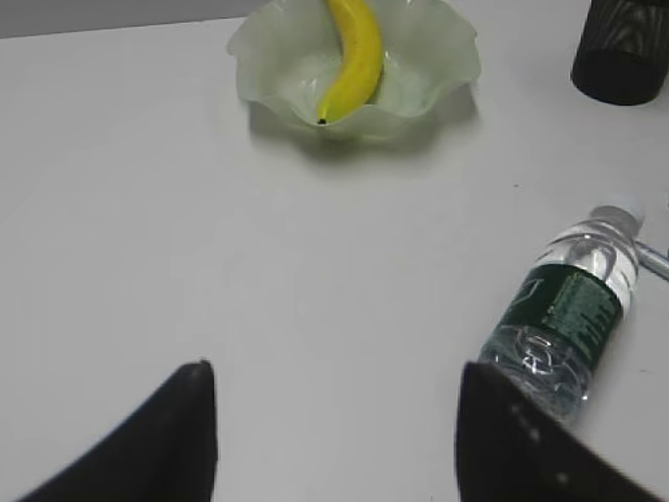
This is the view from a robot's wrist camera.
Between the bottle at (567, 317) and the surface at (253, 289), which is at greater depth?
The surface at (253, 289).
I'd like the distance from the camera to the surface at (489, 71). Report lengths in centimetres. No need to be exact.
Approx. 62 cm.
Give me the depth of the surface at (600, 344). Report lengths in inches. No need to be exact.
Approx. 15 in.
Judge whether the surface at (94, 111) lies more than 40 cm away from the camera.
Yes.
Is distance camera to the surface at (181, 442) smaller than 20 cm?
Yes.
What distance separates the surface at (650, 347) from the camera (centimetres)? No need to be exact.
Approx. 42 cm.
